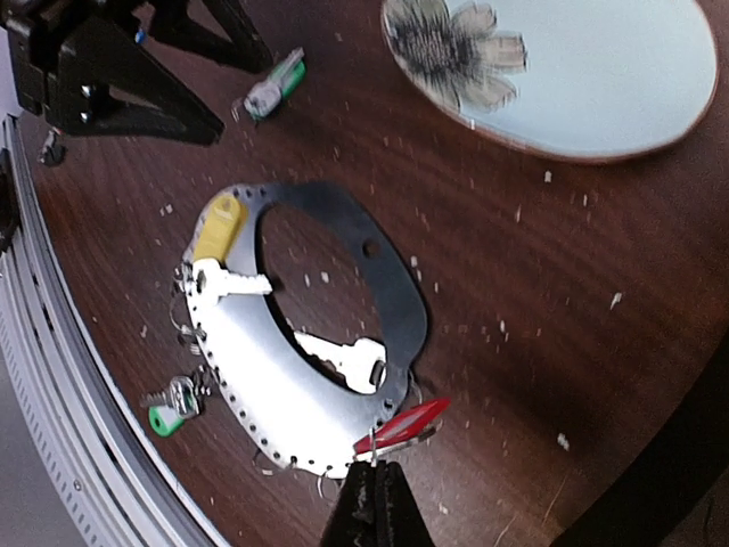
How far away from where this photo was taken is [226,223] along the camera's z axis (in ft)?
0.689

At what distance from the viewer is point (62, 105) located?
0.387 ft

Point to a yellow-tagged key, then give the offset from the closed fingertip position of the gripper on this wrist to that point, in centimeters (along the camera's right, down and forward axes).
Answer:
[219,223], offset (-8.8, -8.2, 11.9)

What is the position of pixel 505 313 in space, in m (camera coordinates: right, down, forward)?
(0.061, 0.019, 0.166)

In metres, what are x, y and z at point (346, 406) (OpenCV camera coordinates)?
(-0.011, 0.064, 0.175)

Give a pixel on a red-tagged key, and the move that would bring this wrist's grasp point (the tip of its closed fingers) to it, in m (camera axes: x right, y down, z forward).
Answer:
(409, 421), offset (0.010, -0.010, 0.016)

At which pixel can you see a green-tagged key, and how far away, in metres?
[165, 421], 0.208 metres

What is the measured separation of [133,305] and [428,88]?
0.229 meters

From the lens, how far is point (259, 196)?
0.213m

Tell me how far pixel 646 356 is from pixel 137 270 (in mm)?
306

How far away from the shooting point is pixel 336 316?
0.190m

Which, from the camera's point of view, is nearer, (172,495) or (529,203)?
(529,203)

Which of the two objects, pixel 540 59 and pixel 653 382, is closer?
pixel 653 382

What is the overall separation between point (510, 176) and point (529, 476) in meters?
0.142

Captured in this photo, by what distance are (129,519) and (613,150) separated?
0.376 m

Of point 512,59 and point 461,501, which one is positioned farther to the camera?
point 512,59

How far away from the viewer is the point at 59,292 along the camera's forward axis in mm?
272

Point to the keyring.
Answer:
(263, 377)

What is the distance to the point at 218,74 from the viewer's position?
24.8 cm

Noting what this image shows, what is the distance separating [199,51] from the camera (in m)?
0.174

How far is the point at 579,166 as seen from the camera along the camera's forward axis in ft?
0.545
